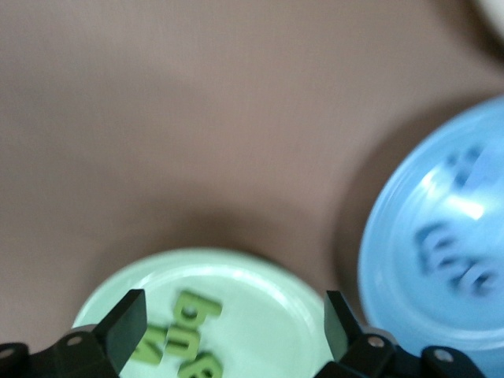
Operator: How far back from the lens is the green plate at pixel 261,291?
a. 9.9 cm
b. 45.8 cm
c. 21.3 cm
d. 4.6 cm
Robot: c.
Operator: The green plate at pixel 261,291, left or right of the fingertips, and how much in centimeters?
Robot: 1.5 cm to the right.
